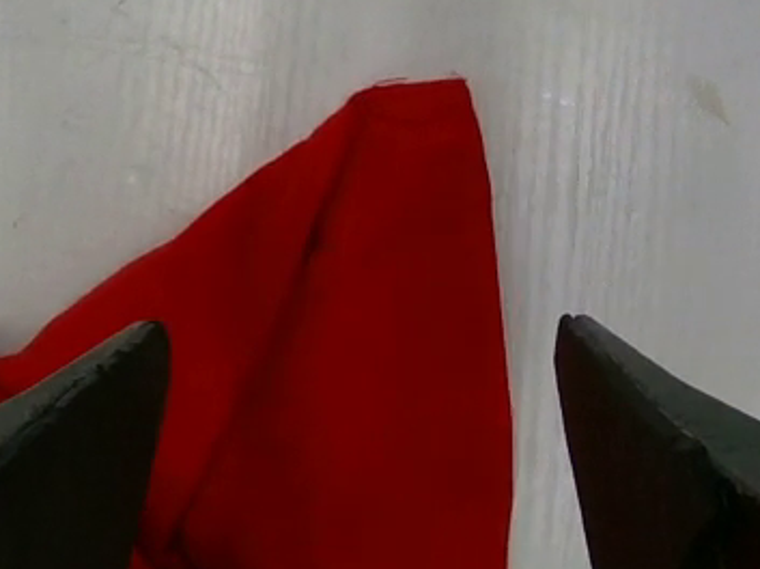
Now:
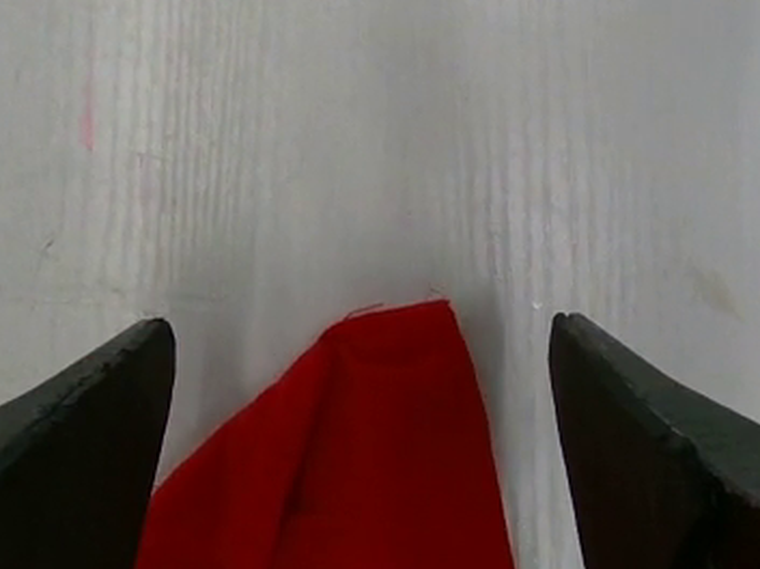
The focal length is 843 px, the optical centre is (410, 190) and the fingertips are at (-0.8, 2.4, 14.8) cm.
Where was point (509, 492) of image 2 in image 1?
[504, 259]
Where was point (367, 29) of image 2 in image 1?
out of view
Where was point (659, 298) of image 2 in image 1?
[657, 99]
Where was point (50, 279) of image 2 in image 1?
[120, 32]
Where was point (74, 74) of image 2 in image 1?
out of view
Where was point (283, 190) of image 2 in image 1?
out of view
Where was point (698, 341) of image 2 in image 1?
[689, 142]
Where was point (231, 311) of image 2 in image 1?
[272, 73]
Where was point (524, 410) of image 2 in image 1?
[525, 189]
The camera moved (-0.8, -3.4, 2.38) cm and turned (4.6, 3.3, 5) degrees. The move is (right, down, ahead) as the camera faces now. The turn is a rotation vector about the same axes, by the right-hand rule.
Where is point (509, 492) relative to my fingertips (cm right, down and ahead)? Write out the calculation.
Match in image 1: (504, 259)
Lens distortion: small
With the camera's turn undone = (504, 259) rotated by (-4.6, -3.3, -5) degrees = (464, 321)
Disparity in y = 321 - 492 = -171 px
Pixels from centre = 321 - 190 = 131 px
Depth = (focal length * move down - pixels from centre * move ahead) / disparity = (843 * (-3.4) - 131 * 2.38) / (-171) = (-2866.2 - 311.78) / (-171) = -3177.98 / (-171) = 18.6 cm
Right of the camera = (x - centre x) * depth / focal length = (509 - 410) * 18.6 / 843 = 2.2 cm
Down from the camera = (y - centre y) * depth / focal length = (492 - 190) * 18.6 / 843 = 6.7 cm
From the fingertips = (right, down, depth) - fingertips = (2.2, 6.7, 18.6) - (-0.8, 2.4, 14.8) = (3.0, 4.3, 3.8) cm
Between the fingers? no
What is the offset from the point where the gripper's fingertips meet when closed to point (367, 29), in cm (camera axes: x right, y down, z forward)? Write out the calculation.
Match in image 1: out of view, so can't triangulate
Depth by eye ≈ 18.3 cm
Right of the camera = (x - centre x) * depth / focal length = (367 - 410) * 18.3 / 843 = -0.9 cm
Down from the camera = (y - centre y) * depth / focal length = (29 - 190) * 18.3 / 843 = -3.5 cm
From the fingertips = (right, down, depth) - fingertips = (-0.9, -3.5, 18.3) - (-0.8, 2.4, 14.8) = (-0.1, -5.9, 3.5) cm
Between the fingers? no
